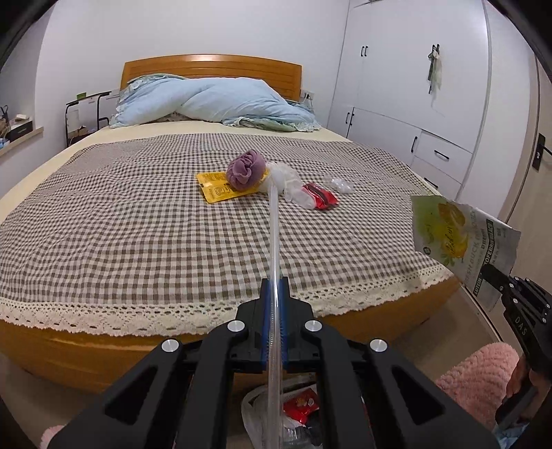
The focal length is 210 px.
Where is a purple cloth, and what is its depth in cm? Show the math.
Pixel: (246, 170)
Opposite edges: (229, 183), (262, 157)
Size in pixels = sqrt((262 - 229)^2 + (183 - 157)^2) = 42 px
Actual size: about 7.6 cm
Distance = focal length * actual size / size in pixels = 210 * 7.6 / 42 = 38.0 cm
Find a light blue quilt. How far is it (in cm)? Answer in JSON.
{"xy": [233, 102], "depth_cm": 104.5}
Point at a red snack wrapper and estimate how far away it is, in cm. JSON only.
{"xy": [324, 198], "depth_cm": 41.0}
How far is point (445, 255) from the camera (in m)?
0.219
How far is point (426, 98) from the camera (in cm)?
91.2
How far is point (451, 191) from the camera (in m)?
0.919
